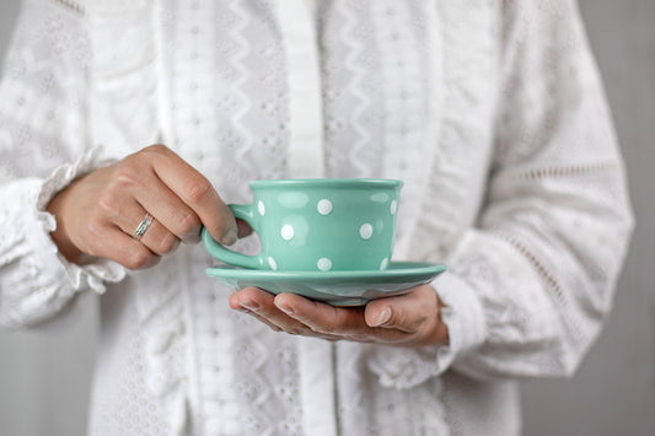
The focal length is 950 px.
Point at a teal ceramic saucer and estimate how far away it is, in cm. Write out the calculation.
Position in the image: (333, 281)
Edges: (208, 274), (444, 269)
Size in the image = √((444 − 208)² + (274 − 269)²) = 236 px
True size ≈ 15.7 cm
Distance = focal length × true size / size in the image = 950 × 15.7 / 236 = 63.2 cm
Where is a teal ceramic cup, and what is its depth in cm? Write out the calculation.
Position in the image: (318, 225)
Edges: (203, 235), (395, 218)
Size in the image = √((395 − 203)² + (235 − 218)²) = 193 px
True size ≈ 13.8 cm
Distance = focal length × true size / size in the image = 950 × 13.8 / 193 = 67.9 cm
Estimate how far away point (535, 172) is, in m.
0.95
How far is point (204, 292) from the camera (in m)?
0.83
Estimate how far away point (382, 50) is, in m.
0.86
